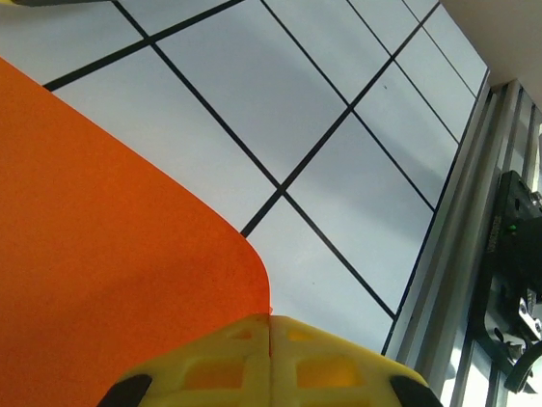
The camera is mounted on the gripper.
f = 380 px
camera to pixel [164, 149] distance pls
(Unit: inches)
Answer:
6.7 in
camera to pixel [330, 291] distance pls
(Unit: inches)
Answer:
7.8 in
camera to pixel [492, 291] distance pls
(Unit: inches)
Answer:
10.7 in
camera to pixel [121, 222] distance pls
(Unit: inches)
Answer:
5.5 in
camera to pixel [139, 243] distance pls
(Unit: inches)
Answer:
5.5 in
camera to pixel [100, 107] distance pls
(Unit: inches)
Answer:
6.3 in
What's the as-the-crow-flies distance from pixel [164, 149] to pixel [121, 222]? (Unit: inches)
Answer:
1.8 in
Estimate depth: pixel [168, 307]. (Unit: inches)
Answer:
5.4 in
